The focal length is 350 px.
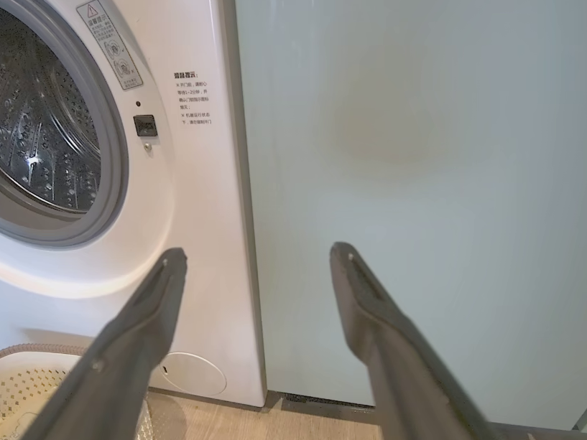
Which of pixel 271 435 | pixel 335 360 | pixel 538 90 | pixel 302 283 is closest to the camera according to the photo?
pixel 538 90

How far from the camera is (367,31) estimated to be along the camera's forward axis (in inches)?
10.54

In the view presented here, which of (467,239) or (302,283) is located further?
(302,283)

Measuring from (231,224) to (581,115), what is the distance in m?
0.316

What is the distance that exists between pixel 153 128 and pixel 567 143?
0.368 metres

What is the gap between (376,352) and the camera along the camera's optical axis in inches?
3.10

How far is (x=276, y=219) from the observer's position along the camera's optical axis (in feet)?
1.199

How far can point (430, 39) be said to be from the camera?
0.267 metres

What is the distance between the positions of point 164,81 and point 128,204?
0.556 feet

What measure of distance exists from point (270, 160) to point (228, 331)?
0.258m

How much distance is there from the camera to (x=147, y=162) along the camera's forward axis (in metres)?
0.370

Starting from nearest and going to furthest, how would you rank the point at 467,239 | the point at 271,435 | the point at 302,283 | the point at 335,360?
the point at 467,239, the point at 302,283, the point at 335,360, the point at 271,435

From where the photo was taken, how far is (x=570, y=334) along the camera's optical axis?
0.400 meters

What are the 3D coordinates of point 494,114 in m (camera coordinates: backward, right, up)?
(-0.291, 0.159, 0.084)

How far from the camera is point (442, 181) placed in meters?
0.325

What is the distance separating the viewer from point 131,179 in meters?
0.387

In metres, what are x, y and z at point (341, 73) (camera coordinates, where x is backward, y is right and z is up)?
(-0.285, 0.038, 0.118)

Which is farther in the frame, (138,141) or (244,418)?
(244,418)

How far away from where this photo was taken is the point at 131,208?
0.407 meters

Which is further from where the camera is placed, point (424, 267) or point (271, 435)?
point (271, 435)

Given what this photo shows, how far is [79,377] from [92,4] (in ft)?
1.134

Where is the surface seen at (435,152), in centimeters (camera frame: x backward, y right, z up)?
(-31.1, 12.0, 5.8)

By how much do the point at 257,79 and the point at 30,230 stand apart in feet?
1.306
